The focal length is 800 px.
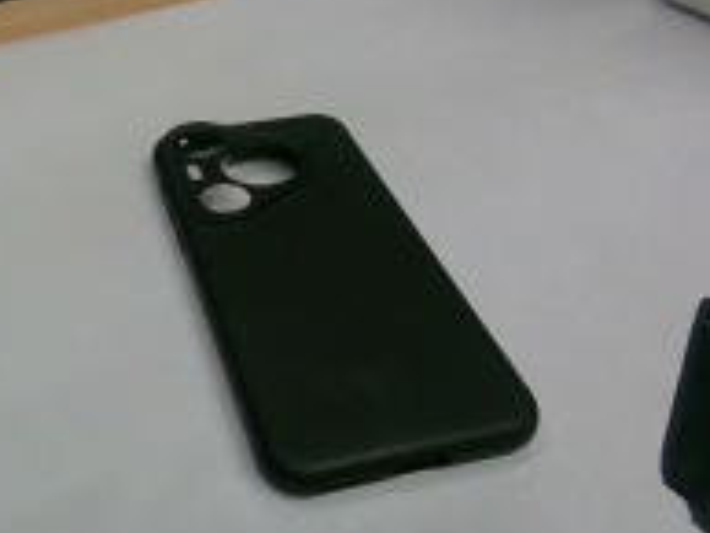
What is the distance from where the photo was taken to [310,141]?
30.8 centimetres

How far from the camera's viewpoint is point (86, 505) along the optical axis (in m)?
0.188

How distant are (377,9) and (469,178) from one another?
0.152 meters

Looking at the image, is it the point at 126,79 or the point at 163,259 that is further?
the point at 126,79

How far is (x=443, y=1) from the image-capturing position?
1.447 ft

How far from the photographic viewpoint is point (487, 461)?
0.218 m

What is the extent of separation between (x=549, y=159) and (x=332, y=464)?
0.179 m

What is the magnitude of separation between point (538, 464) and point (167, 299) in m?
0.117

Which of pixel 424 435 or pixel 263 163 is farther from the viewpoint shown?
pixel 263 163

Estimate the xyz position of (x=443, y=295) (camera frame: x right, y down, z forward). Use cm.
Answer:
(2.5, 0.9, 25.1)

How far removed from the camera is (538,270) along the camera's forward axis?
0.280 m

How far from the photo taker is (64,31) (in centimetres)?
37.8

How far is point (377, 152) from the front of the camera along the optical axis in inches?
12.75

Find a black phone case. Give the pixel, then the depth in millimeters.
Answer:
(332, 303), 242 millimeters

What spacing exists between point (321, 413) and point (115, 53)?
9.16 inches

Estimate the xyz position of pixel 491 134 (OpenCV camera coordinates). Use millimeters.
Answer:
(53, -53, 342)

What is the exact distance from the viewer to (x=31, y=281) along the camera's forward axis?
0.245 meters
